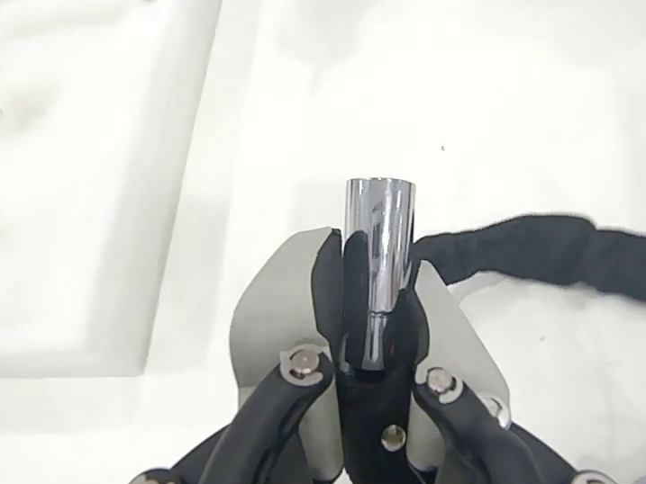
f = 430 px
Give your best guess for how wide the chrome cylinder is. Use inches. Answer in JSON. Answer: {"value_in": 0.7}
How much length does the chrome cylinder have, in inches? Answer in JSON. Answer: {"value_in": 2.0}
